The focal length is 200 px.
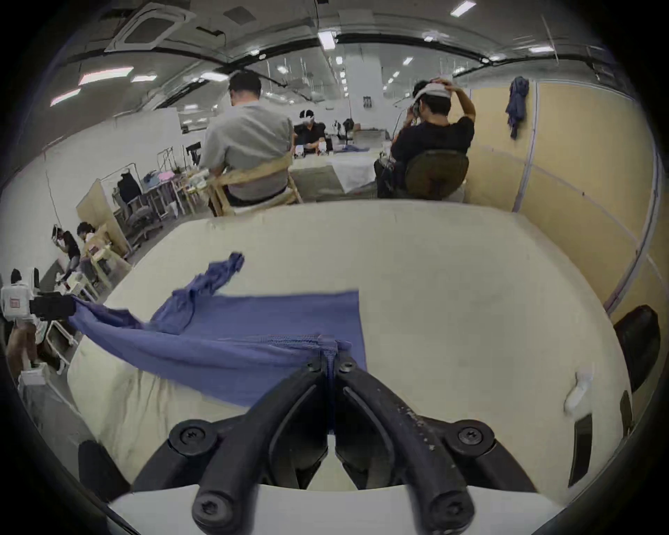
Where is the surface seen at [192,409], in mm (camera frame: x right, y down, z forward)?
(-258, 255, 234)

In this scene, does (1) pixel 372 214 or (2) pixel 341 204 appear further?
(2) pixel 341 204

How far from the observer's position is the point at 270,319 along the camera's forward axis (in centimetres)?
37.9

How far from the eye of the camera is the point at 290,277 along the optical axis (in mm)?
488

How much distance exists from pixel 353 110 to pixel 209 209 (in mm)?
4828

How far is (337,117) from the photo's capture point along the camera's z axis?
16.306 ft

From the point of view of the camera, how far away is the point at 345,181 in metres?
1.710

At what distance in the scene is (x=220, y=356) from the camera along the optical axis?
293 millimetres

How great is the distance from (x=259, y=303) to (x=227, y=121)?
855 millimetres

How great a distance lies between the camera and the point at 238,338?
1.115ft

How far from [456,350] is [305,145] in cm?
292.4

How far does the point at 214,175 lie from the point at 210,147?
0.201m

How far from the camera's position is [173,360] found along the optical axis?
0.285 metres

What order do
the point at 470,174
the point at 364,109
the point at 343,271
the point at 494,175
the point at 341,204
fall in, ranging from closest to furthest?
the point at 343,271 < the point at 341,204 < the point at 494,175 < the point at 470,174 < the point at 364,109

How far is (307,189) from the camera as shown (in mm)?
1763

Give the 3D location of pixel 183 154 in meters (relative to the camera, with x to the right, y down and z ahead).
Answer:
(-3.891, -2.914, 3.543)

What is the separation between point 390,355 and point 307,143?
2958mm

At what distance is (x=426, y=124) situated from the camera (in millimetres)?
775

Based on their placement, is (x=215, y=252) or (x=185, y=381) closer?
(x=185, y=381)

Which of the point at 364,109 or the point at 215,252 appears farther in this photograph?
the point at 364,109

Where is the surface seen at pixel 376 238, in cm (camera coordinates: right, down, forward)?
(12.6, -8.9, 58.7)

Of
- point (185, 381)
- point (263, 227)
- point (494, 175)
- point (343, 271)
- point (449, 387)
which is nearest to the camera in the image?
point (449, 387)

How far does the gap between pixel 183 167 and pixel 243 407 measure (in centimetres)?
562.8
